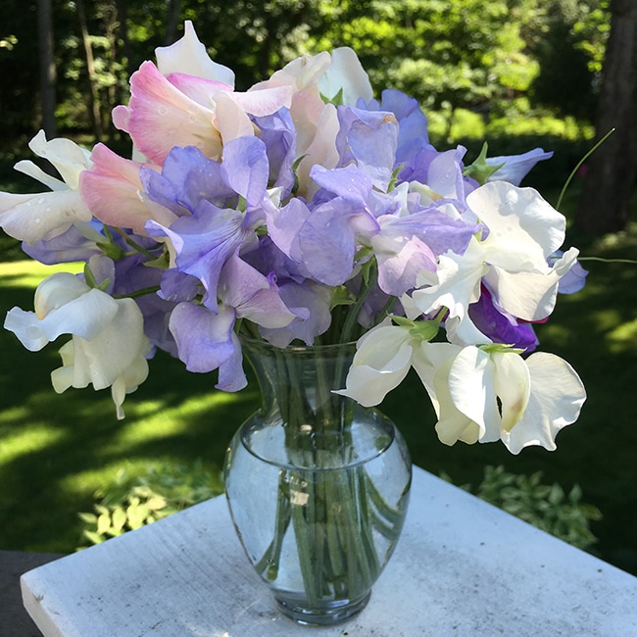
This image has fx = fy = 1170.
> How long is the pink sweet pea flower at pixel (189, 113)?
80 mm
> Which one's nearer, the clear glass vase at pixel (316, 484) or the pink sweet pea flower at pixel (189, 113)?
the pink sweet pea flower
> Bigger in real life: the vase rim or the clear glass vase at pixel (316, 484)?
the clear glass vase
